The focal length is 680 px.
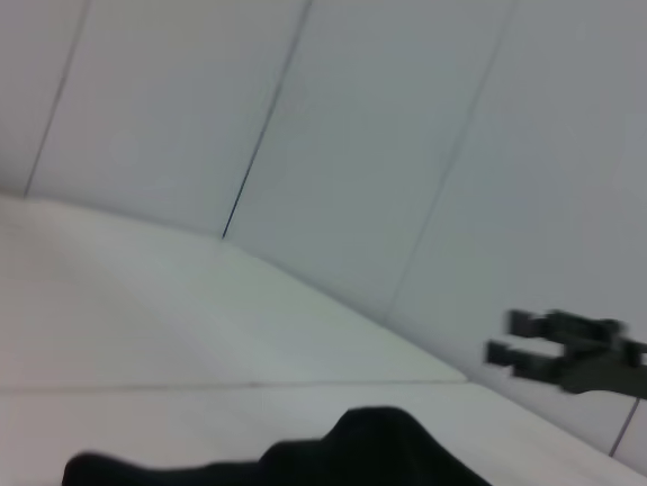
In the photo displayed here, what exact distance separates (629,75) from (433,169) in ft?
0.964

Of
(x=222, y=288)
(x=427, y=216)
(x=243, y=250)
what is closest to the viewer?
(x=222, y=288)

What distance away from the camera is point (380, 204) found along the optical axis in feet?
3.668

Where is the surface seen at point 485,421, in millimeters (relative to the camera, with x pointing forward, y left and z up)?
(806, -188, -207)

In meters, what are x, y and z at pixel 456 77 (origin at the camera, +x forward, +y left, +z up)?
(1.067, -0.204, 0.256)

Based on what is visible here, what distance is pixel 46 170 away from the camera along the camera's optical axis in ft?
3.334

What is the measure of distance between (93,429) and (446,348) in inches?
26.75

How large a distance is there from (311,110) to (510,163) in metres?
0.377

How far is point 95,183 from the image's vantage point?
1.076 m

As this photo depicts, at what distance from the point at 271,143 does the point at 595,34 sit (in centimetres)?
56.0

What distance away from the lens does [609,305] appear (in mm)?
908

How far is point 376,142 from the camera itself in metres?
1.135

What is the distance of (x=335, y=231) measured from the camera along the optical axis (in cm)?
116.1

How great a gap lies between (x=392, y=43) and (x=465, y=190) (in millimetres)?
287

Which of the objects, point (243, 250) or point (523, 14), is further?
point (243, 250)

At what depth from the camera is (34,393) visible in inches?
17.65

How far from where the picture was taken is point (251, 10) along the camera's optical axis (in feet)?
3.782

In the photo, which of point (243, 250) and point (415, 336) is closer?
point (415, 336)

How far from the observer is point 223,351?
0.672m

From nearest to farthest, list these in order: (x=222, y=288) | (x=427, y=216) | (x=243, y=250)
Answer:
(x=222, y=288), (x=427, y=216), (x=243, y=250)

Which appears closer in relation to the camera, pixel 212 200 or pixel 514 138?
pixel 514 138

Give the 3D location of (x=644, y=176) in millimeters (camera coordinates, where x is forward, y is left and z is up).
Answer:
(901, -411, 86)

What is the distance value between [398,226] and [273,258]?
0.252 metres
